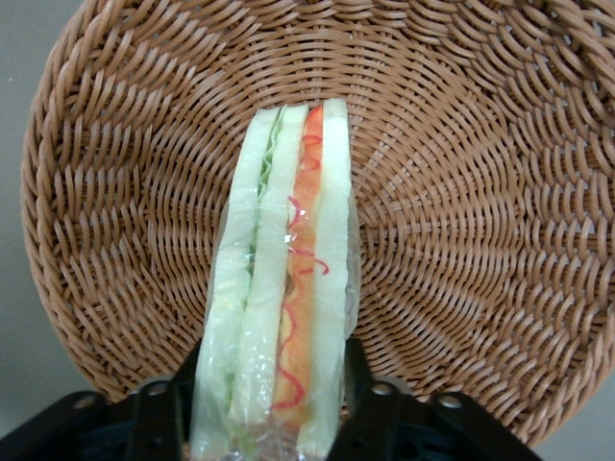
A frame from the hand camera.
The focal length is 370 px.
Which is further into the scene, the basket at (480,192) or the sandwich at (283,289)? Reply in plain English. That would be the basket.
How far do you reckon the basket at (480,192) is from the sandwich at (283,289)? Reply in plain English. About 12.8 centimeters apart.
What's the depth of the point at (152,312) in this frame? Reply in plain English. The point at (152,312) sits about 22.3 centimeters away.
